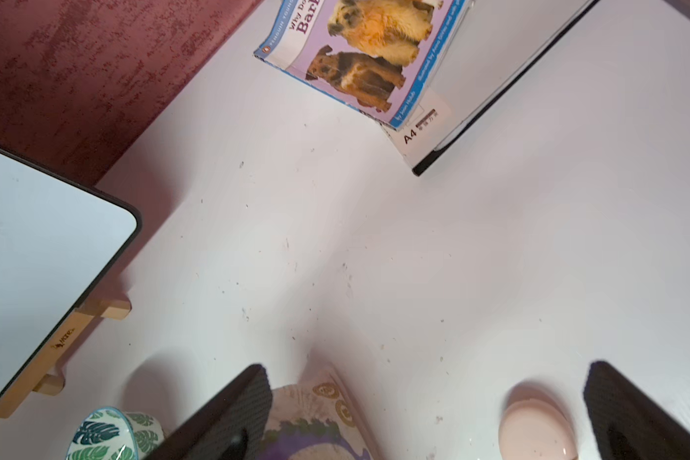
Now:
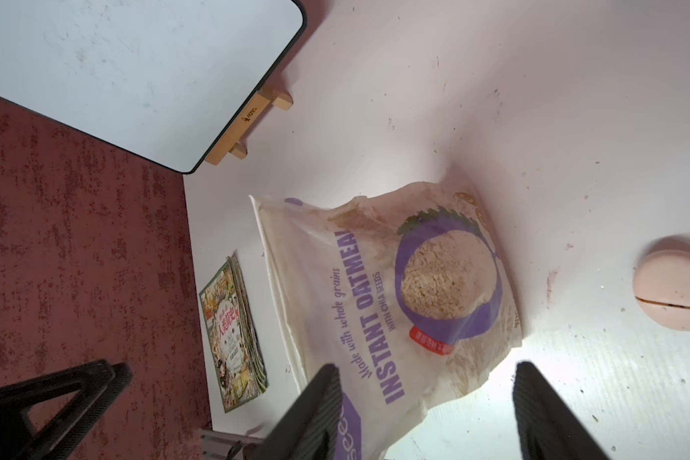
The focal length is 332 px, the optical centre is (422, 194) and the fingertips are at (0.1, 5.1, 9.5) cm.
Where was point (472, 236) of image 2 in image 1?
[327, 448]
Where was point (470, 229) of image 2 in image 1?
[325, 438]
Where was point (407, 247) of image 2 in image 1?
out of view
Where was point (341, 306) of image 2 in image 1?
out of view
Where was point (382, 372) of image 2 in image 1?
out of view
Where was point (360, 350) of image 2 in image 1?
out of view
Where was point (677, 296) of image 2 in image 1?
[537, 456]
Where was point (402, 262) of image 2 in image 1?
out of view
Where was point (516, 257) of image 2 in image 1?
[391, 447]
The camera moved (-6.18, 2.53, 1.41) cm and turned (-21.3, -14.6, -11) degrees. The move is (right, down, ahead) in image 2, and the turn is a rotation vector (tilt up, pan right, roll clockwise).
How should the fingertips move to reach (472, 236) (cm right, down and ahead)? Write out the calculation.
Same point in image 1: (327, 448)
Lens distortion: small
Without the rotation = (327, 448) rotated by (21.3, 14.6, 11) degrees = (396, 274)
Disparity in x = 396 - 472 = -76 px
Pixels from centre = 396 - 422 = -26 px
Depth = (focal length * move right - pixels from centre * move ahead) / disparity = (332 * (-6.18) - (-26) * 1.41) / (-76) = (-2051.76 - (-36.66)) / (-76) = -2015.1 / (-76) = 26.5 cm
Right of the camera = (x - centre x) * depth / focal length = (472 - 422) * 26.5 / 332 = 4.0 cm
Down from the camera = (y - centre y) * depth / focal length = (236 - 194) * 26.5 / 332 = 3.4 cm
From the fingertips = (right, down, depth) - fingertips = (4.0, 3.4, 26.5) - (0.1, 5.1, 9.5) = (3.9, -1.7, 17.0) cm
Between the fingers? no
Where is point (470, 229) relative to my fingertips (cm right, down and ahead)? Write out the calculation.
Same point in image 1: (325, 438)
Lens distortion: small
Without the rotation = (325, 438) rotated by (21.3, 14.6, 11) degrees = (395, 267)
Disparity in x = 395 - 470 = -75 px
Pixels from centre = 395 - 422 = -27 px
Depth = (focal length * move right - pixels from centre * move ahead) / disparity = (332 * (-6.18) - (-27) * 1.41) / (-75) = (-2051.76 - (-38.07)) / (-75) = -2013.69 / (-75) = 26.8 cm
Right of the camera = (x - centre x) * depth / focal length = (470 - 422) * 26.8 / 332 = 3.9 cm
Down from the camera = (y - centre y) * depth / focal length = (229 - 194) * 26.8 / 332 = 2.8 cm
From the fingertips = (right, down, depth) - fingertips = (3.9, 2.8, 26.8) - (0.1, 5.1, 9.5) = (3.8, -2.3, 17.3) cm
Between the fingers? no
